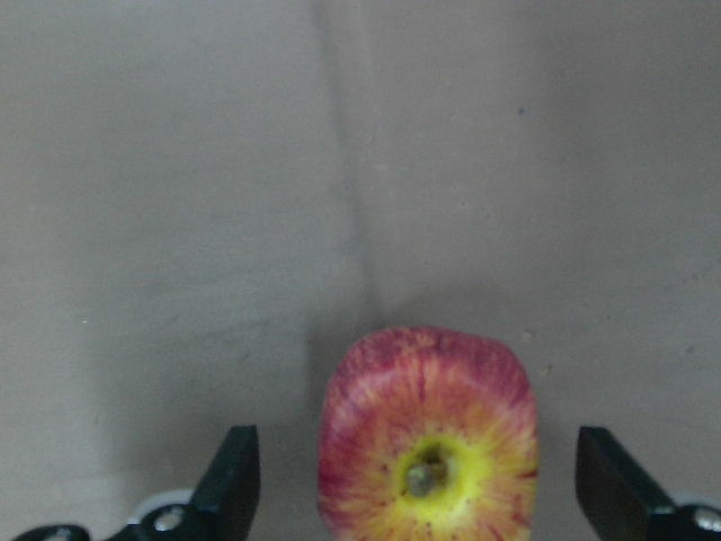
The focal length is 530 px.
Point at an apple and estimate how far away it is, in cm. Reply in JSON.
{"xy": [429, 442], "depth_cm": 12.3}
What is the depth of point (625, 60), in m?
0.172
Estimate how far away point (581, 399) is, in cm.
18.2
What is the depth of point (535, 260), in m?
0.178
